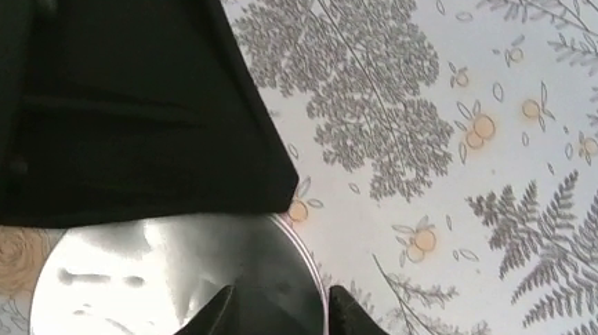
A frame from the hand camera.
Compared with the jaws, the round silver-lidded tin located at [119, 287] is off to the left.
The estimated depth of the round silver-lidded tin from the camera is 0.151 m.
